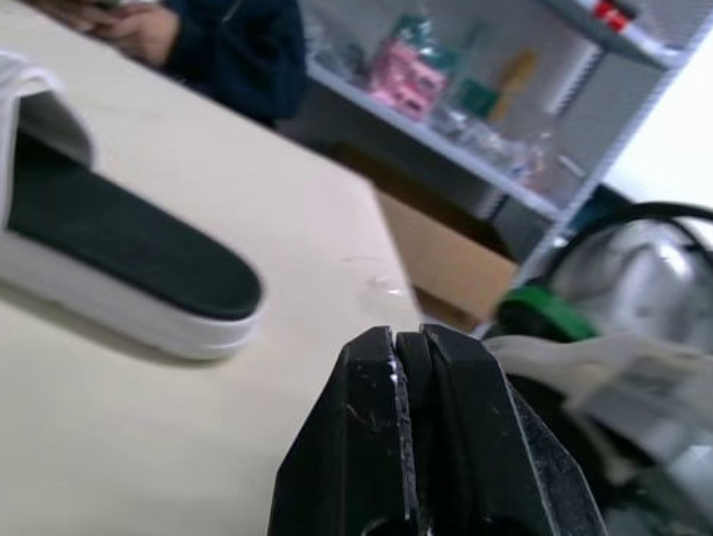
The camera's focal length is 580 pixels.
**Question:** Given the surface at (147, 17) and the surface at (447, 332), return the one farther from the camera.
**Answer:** surface at (147, 17)

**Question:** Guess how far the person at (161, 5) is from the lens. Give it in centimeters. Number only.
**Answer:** 94

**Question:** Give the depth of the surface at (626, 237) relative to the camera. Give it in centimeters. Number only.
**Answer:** 20

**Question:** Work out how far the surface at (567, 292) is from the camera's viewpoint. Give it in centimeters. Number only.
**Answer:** 21

